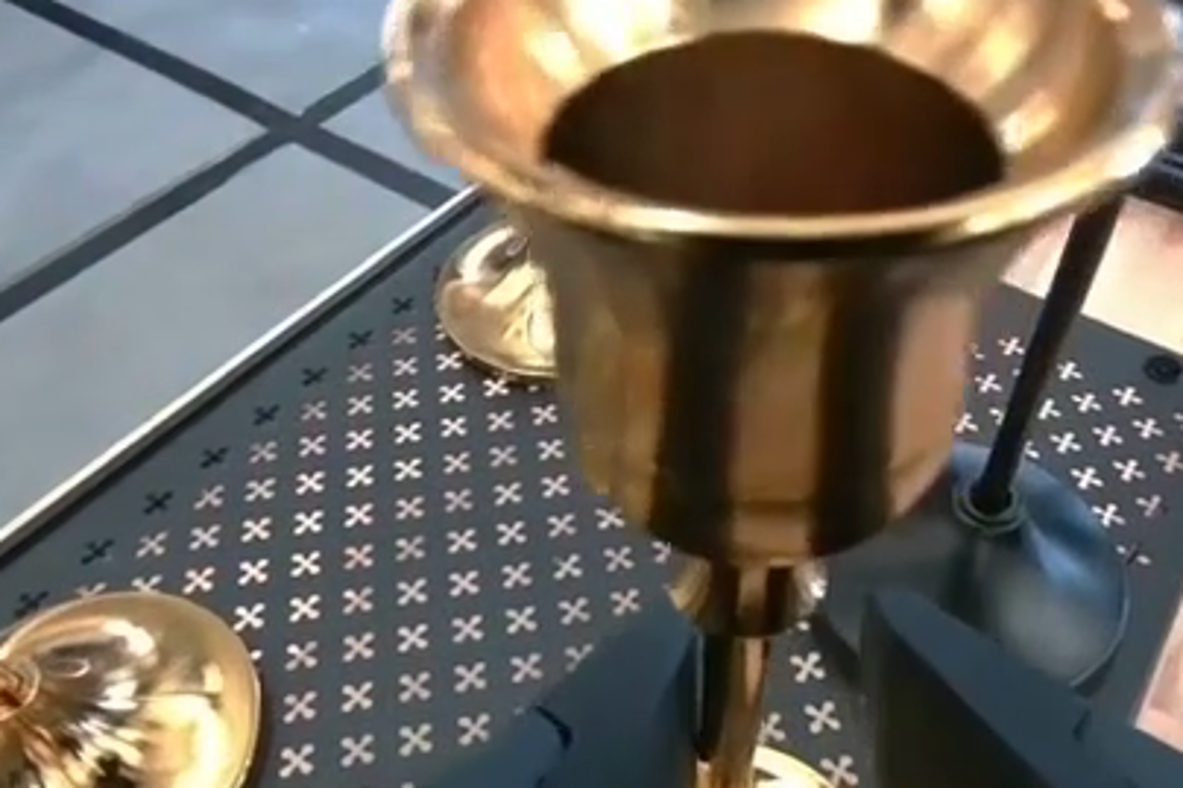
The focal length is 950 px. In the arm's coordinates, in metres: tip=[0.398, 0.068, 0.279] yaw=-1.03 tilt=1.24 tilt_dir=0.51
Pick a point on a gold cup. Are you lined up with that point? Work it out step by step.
Gold cup: at (774, 121)
Spot straight below the gripper: (787, 636)
Offset right in the image ~ -0.008 m
Offset up in the image ~ 0.010 m
Image right, in the arm's axes = (cos(yaw), sin(yaw)) = (cos(-1.03), sin(-1.03)) = (0.515, -0.857)
Image up, in the arm's axes = (-sin(yaw), cos(yaw)) = (0.857, 0.515)
Move = offset right * image right + offset up * image up = -0.008 * (0.515, -0.857) + 0.010 * (0.857, 0.515) = (0.004, 0.012) m
New position = tip + move = (0.398, 0.068) + (0.004, 0.012) = (0.402, 0.080) m
Distance to move = sqrt(0.004**2 + 0.012**2) = 0.013 m
Lined up (within 0.02 m)? 0.013 < 0.02, so yes
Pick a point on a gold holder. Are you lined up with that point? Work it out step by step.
Gold holder: at (490, 294)
Spot straight below the gripper: (787, 636)
Offset right in the image ~ -0.062 m
Offset up in the image ~ 0.150 m
Image right, in the arm's axes = (cos(yaw), sin(yaw)) = (cos(-1.03), sin(-1.03)) = (0.515, -0.857)
Image up, in the arm's axes = (-sin(yaw), cos(yaw)) = (0.857, 0.515)
Move = offset right * image right + offset up * image up = -0.062 * (0.515, -0.857) + 0.150 * (0.857, 0.515) = (0.097, 0.130) m
New position = tip + move = (0.398, 0.068) + (0.097, 0.130) = (0.495, 0.198) m
Distance to move = sqrt(0.097**2 + 0.130**2) = 0.162 m
Lined up (within 0.02 m)? 0.162 >= 0.02, so no
